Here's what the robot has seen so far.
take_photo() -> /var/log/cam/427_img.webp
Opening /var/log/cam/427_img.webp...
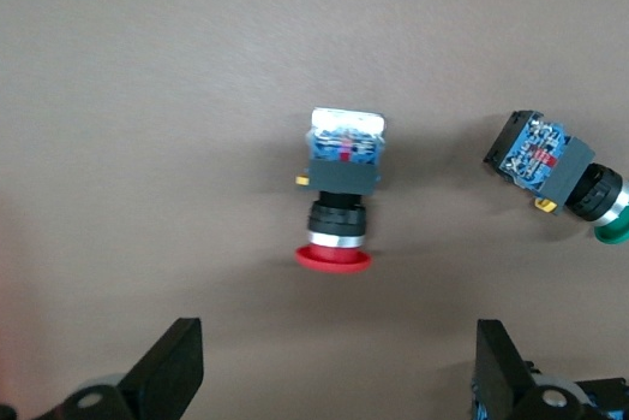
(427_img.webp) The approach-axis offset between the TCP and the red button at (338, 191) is 6.0 cm.
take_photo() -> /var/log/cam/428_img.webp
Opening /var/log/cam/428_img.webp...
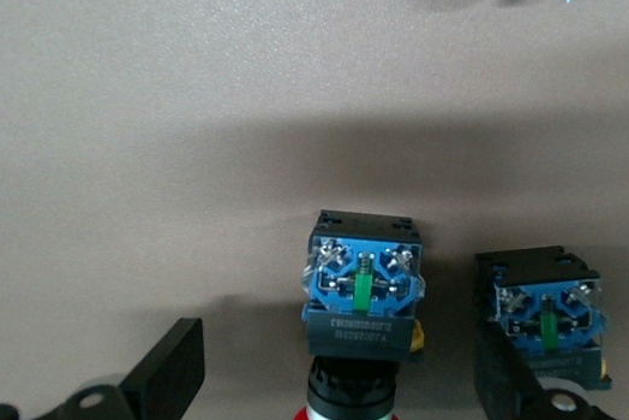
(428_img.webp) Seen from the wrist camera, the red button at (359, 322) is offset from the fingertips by 0.7 cm right.
